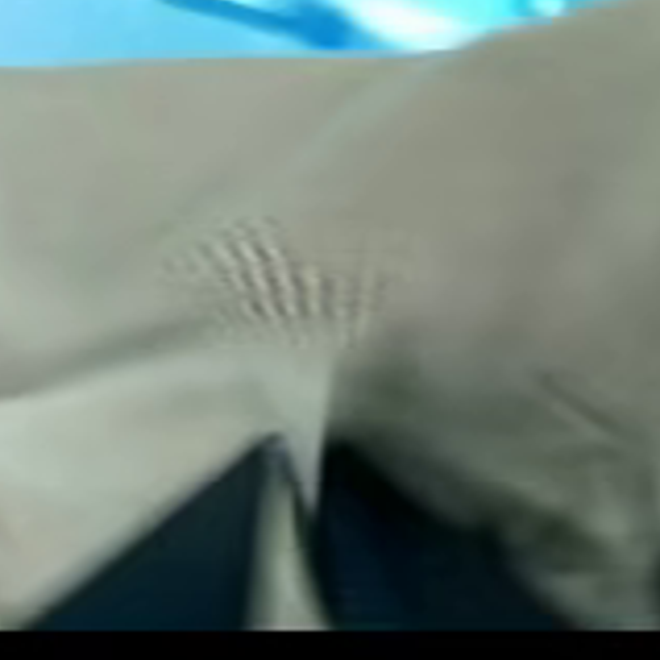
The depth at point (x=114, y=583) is 5 in.
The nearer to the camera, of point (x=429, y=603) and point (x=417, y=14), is point (x=429, y=603).
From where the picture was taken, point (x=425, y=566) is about 5 in away.
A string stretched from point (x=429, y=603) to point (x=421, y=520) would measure 1 in.
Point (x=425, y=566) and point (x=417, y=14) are 7 in apart.
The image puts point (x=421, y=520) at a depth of 6 in.
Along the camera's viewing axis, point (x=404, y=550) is 6 in out.
